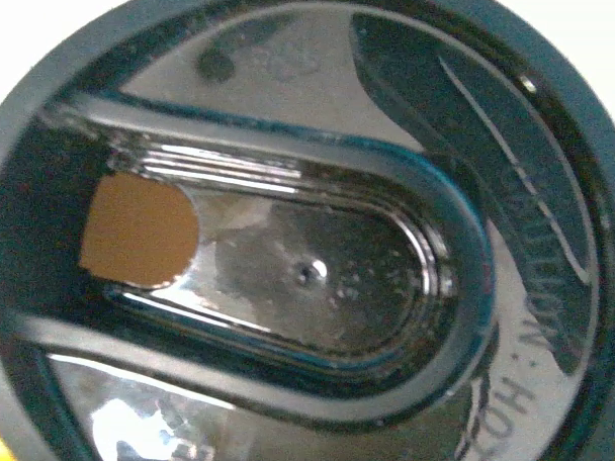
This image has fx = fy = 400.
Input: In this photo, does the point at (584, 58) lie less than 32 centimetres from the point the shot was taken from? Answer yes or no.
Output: Yes
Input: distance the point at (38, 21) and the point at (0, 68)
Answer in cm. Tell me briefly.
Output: My estimate is 2.6 centimetres.
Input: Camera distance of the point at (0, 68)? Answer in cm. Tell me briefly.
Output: The point at (0, 68) sits about 17.0 centimetres away.
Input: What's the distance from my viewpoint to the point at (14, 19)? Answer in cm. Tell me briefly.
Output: Its depth is about 17.2 centimetres.
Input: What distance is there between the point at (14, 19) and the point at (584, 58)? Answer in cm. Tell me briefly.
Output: About 24.4 centimetres.
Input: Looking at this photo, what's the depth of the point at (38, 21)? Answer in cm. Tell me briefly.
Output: The point at (38, 21) sits about 17.2 centimetres away.
